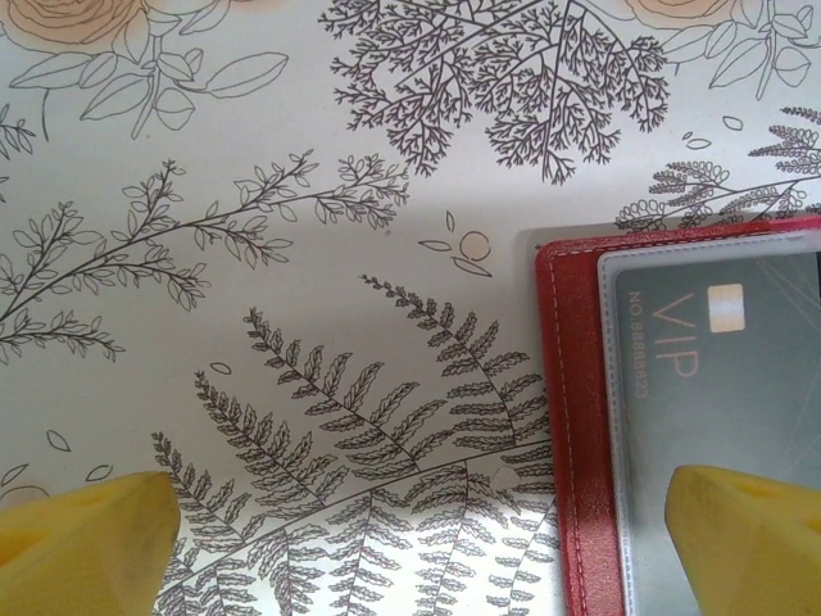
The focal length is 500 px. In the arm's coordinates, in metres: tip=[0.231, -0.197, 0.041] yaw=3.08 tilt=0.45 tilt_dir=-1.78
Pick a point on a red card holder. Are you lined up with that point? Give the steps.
Red card holder: at (566, 263)
Going straight down, the gripper lands at: (414, 448)
Error right in the image ≈ 0.035 m
Error up in the image ≈ 0.044 m
Image right, in the arm's axes = (cos(yaw), sin(yaw)) = (cos(3.08), sin(3.08)) = (-0.998, 0.062)
Image up, in the arm's axes = (-sin(yaw), cos(yaw)) = (-0.062, -0.998)
Move = error right × image right + error up × image up = 0.035 × (-0.998, 0.062) + 0.044 × (-0.062, -0.998) = (-0.038, -0.042) m
New position = tip + move = (0.231, -0.197) + (-0.038, -0.042) = (0.193, -0.239) m
Length of the move = √((-0.038)² + (-0.042)²) = 0.057 m
Lined up (within 0.02 m)? 0.057 ≥ 0.02, so no
